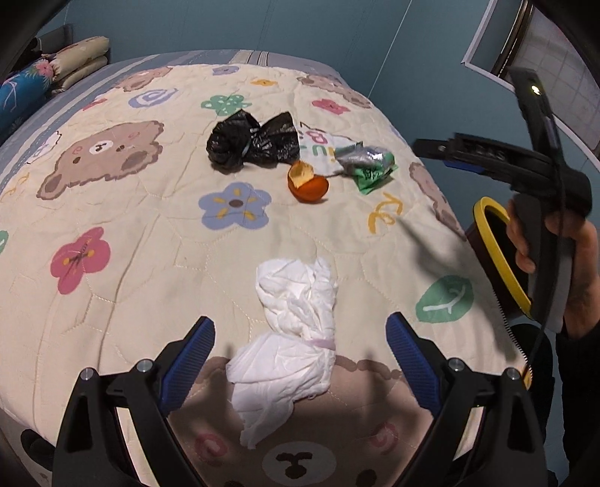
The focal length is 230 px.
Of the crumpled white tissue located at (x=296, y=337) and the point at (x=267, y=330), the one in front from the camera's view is the crumpled white tissue located at (x=296, y=337).
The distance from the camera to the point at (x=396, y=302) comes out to 19.7 centimetres.
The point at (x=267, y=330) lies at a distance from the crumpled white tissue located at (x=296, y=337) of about 3.2 centimetres.
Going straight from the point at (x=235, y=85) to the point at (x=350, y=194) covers 40.0 centimetres.
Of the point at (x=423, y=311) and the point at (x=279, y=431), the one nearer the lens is the point at (x=279, y=431).
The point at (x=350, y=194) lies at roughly 27.9 centimetres from the camera.
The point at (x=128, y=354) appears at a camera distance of 12.1 centimetres.
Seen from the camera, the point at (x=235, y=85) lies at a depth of 41.1 centimetres.
